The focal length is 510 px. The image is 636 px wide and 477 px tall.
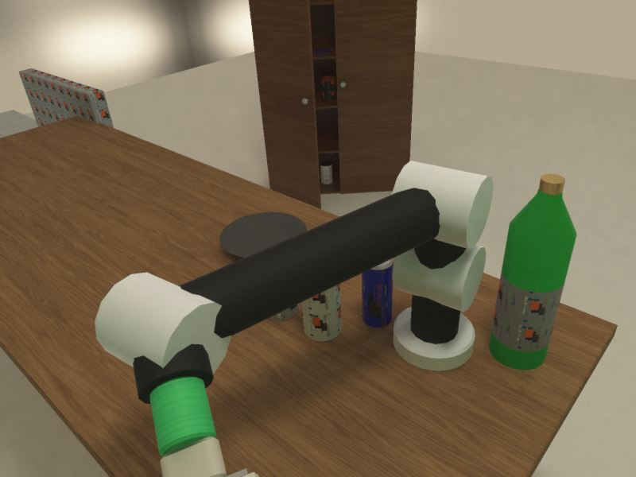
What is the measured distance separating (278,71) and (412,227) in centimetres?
191.1

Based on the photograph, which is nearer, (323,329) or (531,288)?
(531,288)

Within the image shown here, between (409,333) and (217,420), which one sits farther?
(409,333)

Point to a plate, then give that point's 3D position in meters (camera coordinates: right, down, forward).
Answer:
(259, 232), at (-0.136, -0.014, 1.195)

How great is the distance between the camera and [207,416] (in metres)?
0.506

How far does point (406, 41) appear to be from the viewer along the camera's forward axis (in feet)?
7.951

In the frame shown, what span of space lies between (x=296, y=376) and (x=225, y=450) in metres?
0.161

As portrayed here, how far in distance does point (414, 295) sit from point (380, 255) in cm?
18.9

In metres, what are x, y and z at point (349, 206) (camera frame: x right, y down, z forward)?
(0.167, -0.171, 2.725)

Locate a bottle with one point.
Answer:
(533,277)

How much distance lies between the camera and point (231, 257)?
1121mm

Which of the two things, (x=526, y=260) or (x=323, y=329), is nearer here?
(x=526, y=260)

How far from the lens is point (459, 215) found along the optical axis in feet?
2.134

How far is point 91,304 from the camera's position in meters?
1.005

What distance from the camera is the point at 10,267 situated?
44.61 inches

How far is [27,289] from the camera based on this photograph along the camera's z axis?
3.474 ft

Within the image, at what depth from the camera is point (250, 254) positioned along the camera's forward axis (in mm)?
1118

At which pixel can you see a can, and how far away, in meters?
(378, 295), 0.861 meters

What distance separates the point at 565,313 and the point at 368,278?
0.368 metres

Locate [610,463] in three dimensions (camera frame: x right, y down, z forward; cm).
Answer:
(80.2, 61.9, 140.8)
